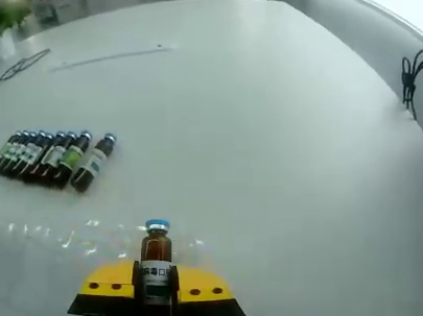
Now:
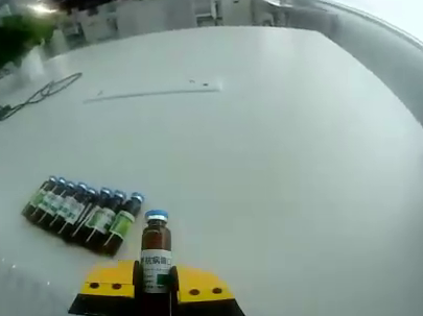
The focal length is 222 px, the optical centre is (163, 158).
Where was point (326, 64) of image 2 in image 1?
[286, 26]
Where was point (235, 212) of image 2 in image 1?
[175, 140]
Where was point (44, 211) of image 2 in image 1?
[9, 159]
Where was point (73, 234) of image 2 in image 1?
[32, 171]
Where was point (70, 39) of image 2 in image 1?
[43, 22]
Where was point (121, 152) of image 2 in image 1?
[79, 105]
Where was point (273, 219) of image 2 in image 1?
[211, 145]
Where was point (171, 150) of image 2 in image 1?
[122, 98]
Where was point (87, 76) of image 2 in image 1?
[55, 51]
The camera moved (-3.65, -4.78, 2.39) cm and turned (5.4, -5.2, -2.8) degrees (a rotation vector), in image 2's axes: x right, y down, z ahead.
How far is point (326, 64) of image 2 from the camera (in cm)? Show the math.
In image 1: (286, 26)
Lens distortion: too large to triangulate
Depth by eye: about 41.4 cm
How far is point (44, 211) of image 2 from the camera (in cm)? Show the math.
In image 1: (9, 159)
Lens distortion: too large to triangulate
Depth by eye: about 22.8 cm
